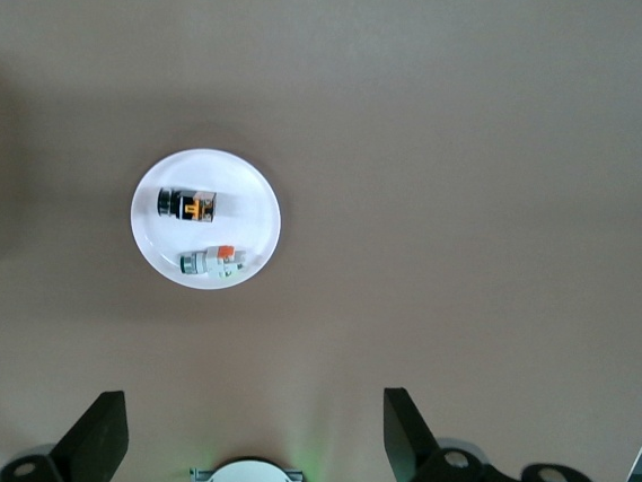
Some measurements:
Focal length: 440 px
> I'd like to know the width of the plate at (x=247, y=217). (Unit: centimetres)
18.4 cm
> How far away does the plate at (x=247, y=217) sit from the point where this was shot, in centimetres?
55.3 cm
